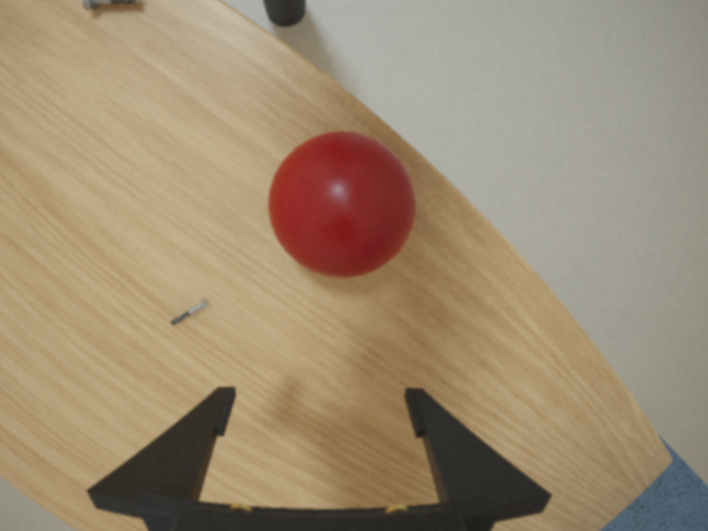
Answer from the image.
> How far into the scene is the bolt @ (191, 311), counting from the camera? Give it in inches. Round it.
around 9 inches
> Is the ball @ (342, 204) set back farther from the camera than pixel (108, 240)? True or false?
false
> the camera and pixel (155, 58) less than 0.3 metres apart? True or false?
true
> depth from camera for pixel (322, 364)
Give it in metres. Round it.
around 0.26 metres
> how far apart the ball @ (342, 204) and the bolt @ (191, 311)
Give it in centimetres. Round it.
around 13 centimetres
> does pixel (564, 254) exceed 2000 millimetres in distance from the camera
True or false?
false
